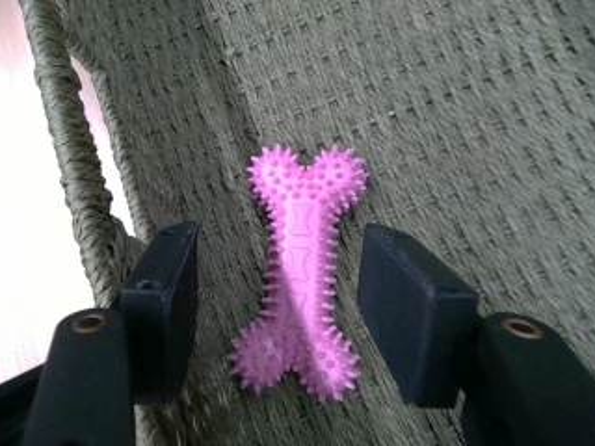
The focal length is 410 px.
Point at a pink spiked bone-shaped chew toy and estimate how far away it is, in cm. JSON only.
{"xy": [292, 339], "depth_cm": 17.8}
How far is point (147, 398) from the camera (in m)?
0.075
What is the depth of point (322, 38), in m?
0.233
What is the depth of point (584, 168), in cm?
19.6
